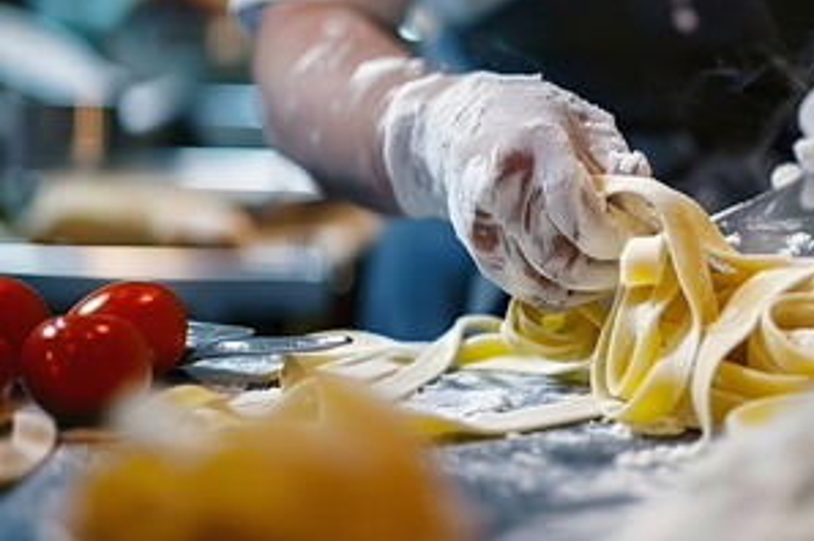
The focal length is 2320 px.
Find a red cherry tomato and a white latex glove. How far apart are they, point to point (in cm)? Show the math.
Red cherry tomato: pixel (83, 364), depth ≈ 95.4 cm
White latex glove: pixel (514, 178), depth ≈ 98.1 cm
Offset in the image plane ≈ 19.2 cm
Depth offset = 98.1 − 95.4 = 2.7 cm
Straight-line distance = √(offset in the image plane² + depth offset²) = √(19.2² + 2.7²) = 19.4 cm
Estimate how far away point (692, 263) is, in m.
0.981
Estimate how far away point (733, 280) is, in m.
1.022
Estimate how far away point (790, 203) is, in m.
1.129
